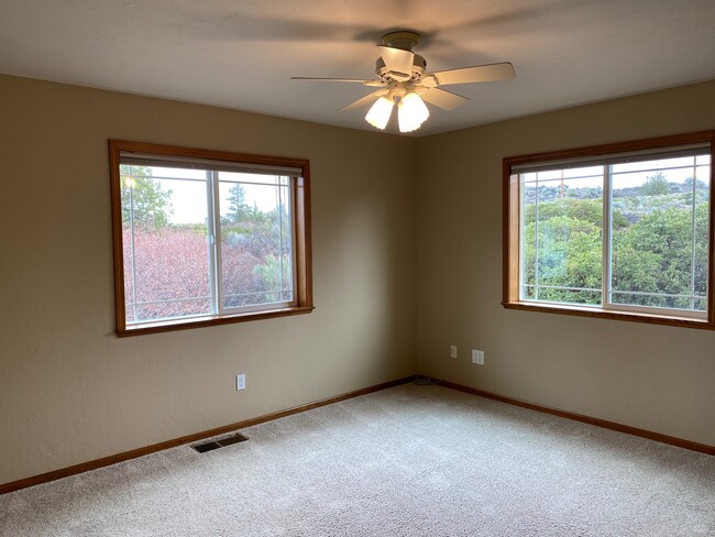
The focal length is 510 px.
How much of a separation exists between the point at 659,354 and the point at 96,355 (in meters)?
3.65

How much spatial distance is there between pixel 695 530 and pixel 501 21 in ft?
8.27

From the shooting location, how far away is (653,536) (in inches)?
94.2

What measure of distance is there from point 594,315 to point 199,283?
9.46 ft

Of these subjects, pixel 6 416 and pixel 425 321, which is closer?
pixel 6 416

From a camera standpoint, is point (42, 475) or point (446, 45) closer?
point (446, 45)

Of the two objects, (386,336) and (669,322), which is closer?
(669,322)

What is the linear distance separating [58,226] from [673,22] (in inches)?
132

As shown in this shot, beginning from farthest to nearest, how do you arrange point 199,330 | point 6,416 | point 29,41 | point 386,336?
point 386,336 > point 199,330 > point 6,416 > point 29,41

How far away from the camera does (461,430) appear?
3.71 metres

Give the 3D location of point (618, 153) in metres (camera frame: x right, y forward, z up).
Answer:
(1.82, 3.58, 0.80)

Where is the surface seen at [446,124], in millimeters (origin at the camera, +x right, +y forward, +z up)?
(750, 4340, 1216)

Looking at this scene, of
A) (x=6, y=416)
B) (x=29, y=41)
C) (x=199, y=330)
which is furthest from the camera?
(x=199, y=330)

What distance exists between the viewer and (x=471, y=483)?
293 cm

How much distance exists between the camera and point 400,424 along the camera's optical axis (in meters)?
3.86

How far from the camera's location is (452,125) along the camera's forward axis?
439 centimetres

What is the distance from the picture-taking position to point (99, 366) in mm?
3186

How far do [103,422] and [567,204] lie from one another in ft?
11.8

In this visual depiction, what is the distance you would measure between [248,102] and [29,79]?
4.19 feet

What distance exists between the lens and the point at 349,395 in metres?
4.48

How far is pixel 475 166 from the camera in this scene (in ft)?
14.6

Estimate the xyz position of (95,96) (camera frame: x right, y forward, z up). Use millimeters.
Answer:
(-1596, 3117, 1047)

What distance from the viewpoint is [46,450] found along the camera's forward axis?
3.00m
